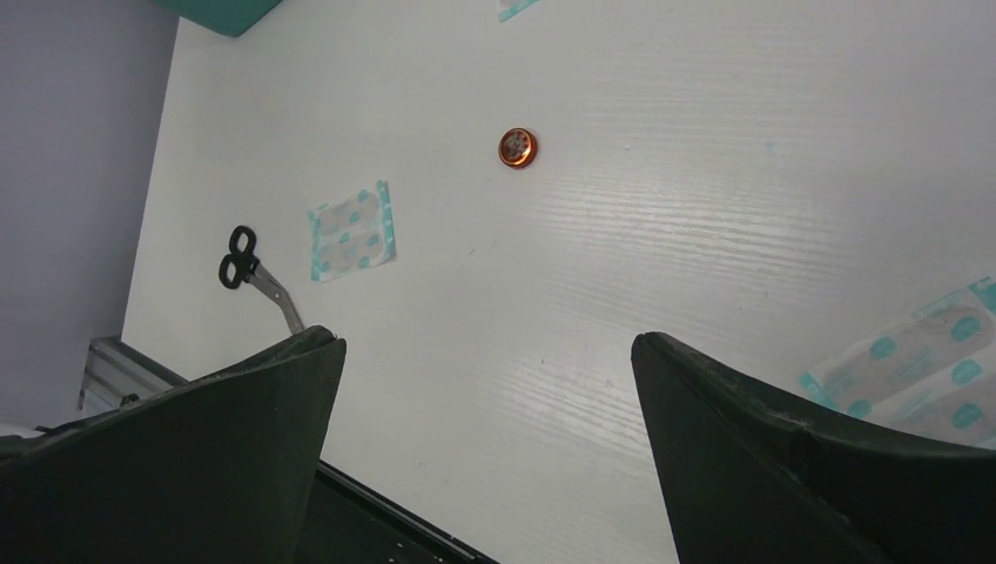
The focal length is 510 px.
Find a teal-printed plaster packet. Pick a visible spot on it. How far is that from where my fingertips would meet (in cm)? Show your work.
Where the fingertips would meet: pixel (485, 342), depth ≈ 14.9 cm
Teal-printed plaster packet: pixel (350, 223), depth ≈ 41.3 cm
Ahead = object depth - fingertip depth = 41.3 - 14.9 = 26.4 cm
Right of the fingertips ≈ -11.5 cm
Down from the fingertips ≈ -6.4 cm
Total distance = √(ahead² + right² + down²) = √(26.4² + (-11.5)² + (-6.4)²) = 29.5 cm
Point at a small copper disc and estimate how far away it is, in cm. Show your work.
Location: (517, 147)
Opposite edges: (518, 128), (518, 168)
Apparent size = 168 - 128 = 40 px
Physical size ≈ 2.6 cm
Depth = focal length × physical size / apparent size = 510 × 2.6 / 40 = 33.1 cm
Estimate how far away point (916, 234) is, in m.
0.231
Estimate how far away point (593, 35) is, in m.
0.317
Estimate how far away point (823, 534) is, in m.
0.066
